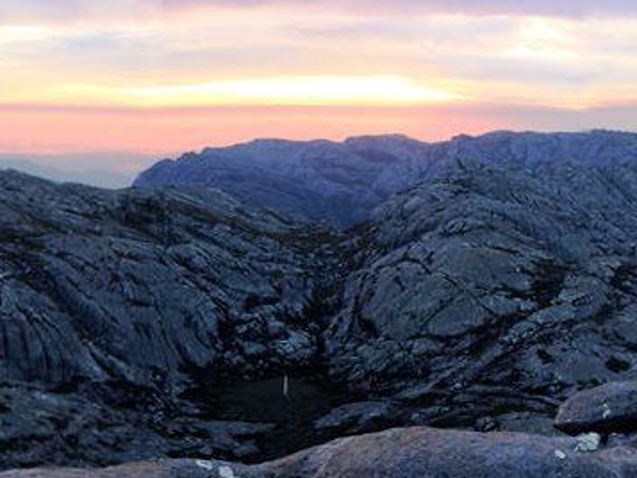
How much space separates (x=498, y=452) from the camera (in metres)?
27.8

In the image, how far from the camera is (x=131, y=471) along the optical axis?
1122 inches

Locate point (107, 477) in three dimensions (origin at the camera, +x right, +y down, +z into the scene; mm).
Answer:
(-5438, 6433, 27902)

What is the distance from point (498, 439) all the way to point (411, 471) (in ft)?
10.3

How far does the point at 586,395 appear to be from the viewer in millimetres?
61255

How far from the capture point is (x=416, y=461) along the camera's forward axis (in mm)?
27703

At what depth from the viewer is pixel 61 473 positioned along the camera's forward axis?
2826 centimetres

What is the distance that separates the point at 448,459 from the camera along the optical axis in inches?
1087

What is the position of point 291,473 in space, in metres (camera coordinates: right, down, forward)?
(-0.68, 6.86, 29.06)

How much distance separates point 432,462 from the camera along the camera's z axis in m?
27.5

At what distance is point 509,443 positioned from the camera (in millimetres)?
28425

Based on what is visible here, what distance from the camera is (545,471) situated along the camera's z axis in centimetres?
2701

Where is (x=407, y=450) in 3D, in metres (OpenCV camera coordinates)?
(2.61, 6.17, 28.28)
